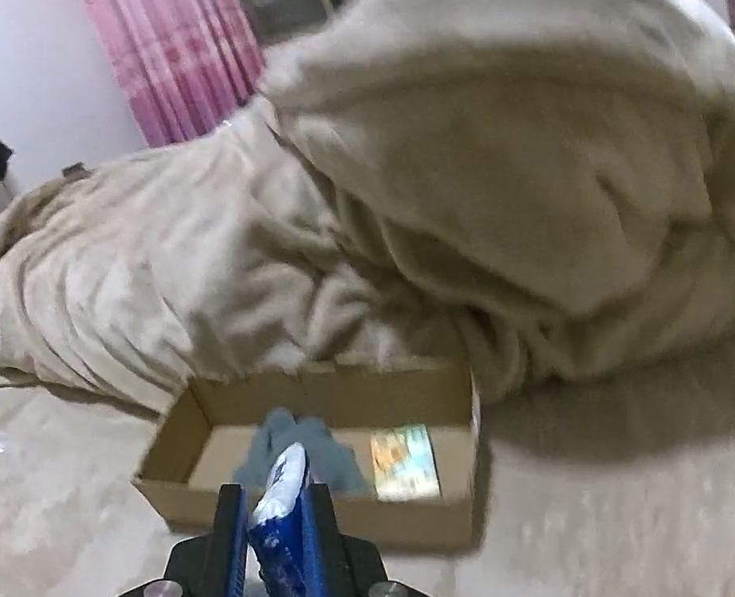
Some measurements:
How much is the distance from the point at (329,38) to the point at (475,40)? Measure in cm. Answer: Roughly 10.6 centimeters
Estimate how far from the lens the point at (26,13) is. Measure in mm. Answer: Roughly 1893 millimeters
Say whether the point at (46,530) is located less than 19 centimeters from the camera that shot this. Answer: Nope
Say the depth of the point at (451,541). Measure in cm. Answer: Roughly 30.1 centimeters
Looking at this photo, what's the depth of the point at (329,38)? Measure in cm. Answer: Roughly 27.7 centimeters
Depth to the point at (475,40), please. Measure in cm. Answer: Roughly 21.1 centimeters
